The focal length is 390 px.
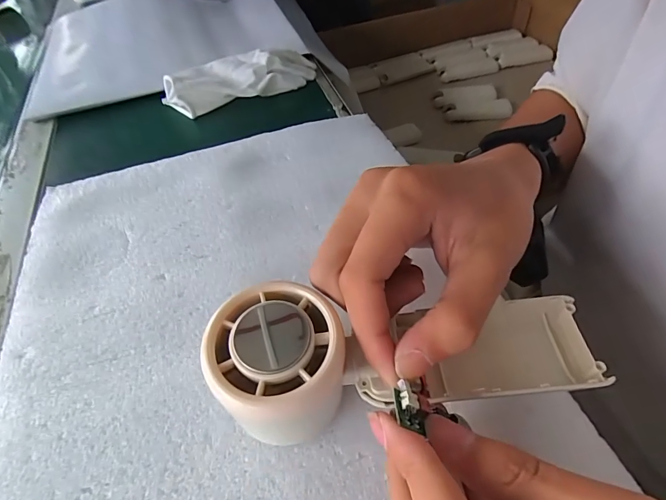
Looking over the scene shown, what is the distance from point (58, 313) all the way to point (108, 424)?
3.34 inches

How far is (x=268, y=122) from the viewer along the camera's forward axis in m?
0.423

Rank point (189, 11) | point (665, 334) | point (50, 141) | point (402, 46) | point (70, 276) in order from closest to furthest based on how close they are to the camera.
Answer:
point (665, 334), point (70, 276), point (50, 141), point (189, 11), point (402, 46)

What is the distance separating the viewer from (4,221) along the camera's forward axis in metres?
0.331

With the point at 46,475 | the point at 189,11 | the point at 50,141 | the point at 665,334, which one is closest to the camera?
the point at 46,475

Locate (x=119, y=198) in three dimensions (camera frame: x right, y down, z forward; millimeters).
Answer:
(-164, -40, 301)

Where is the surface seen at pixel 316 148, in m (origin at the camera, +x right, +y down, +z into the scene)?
(-0.014, -0.085, 0.327)

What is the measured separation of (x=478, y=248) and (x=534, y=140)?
0.361 ft

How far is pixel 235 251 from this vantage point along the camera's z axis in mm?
252

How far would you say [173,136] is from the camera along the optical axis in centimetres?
41.5

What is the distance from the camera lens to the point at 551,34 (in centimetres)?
76.5

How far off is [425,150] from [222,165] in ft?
1.215

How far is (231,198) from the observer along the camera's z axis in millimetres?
288

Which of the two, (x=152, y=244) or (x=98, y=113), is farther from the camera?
(x=98, y=113)

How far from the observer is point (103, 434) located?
184mm

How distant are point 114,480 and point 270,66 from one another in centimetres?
38.9

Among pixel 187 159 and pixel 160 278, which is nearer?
pixel 160 278

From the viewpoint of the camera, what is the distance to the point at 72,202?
11.91 inches

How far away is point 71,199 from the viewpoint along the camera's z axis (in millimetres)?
305

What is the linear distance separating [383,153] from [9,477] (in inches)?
11.44

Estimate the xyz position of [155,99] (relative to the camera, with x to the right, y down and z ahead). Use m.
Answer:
(-0.194, -0.164, 0.428)

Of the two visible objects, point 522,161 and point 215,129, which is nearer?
point 522,161

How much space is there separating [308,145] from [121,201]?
154mm
